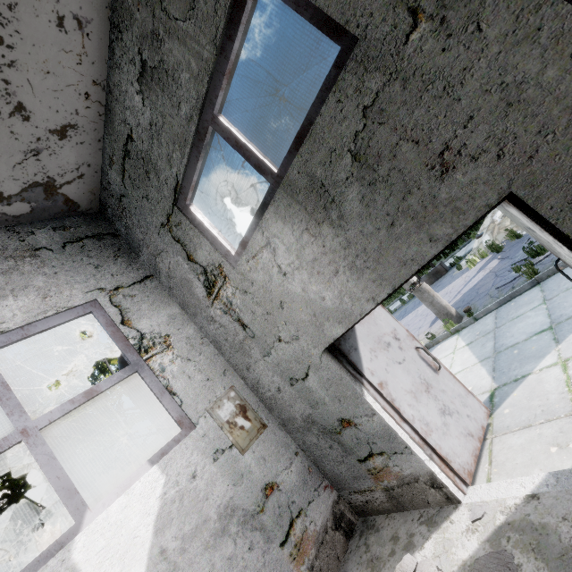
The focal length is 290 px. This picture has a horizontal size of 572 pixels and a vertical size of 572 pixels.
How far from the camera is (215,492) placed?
364 centimetres

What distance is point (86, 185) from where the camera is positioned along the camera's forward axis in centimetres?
494

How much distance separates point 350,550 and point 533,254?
785 cm

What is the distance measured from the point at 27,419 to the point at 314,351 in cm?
339

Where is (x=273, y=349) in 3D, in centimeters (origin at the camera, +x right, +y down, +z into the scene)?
(-18, 88, 402)

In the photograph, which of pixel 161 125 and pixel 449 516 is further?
pixel 161 125

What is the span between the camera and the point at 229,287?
4082mm

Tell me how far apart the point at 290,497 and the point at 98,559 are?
2.25 meters

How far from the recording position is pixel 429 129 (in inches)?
83.1

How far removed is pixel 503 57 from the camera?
5.81ft

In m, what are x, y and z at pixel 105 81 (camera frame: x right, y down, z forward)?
(-2.52, -2.86, 4.00)

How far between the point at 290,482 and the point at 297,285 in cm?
294

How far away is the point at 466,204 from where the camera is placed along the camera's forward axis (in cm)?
215

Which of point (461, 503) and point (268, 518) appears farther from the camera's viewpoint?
point (268, 518)

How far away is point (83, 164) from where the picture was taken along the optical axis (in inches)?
182

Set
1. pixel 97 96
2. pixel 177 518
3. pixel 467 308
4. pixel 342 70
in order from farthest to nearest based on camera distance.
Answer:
pixel 467 308
pixel 97 96
pixel 177 518
pixel 342 70

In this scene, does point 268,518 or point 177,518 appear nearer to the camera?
point 177,518

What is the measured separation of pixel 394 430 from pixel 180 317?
3656 mm

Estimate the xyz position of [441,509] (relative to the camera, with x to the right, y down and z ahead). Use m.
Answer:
(1.78, 2.55, 3.26)

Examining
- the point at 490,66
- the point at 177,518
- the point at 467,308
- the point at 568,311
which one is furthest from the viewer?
the point at 467,308

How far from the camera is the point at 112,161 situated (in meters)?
4.63

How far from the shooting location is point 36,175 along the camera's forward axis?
426 cm

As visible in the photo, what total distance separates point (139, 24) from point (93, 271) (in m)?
3.44
